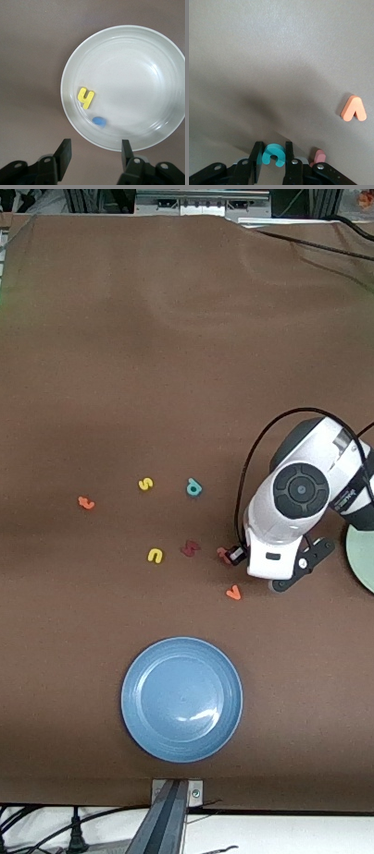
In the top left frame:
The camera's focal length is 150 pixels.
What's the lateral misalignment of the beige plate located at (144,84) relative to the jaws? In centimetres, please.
Right 7 cm
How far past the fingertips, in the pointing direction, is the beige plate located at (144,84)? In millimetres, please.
~86 mm
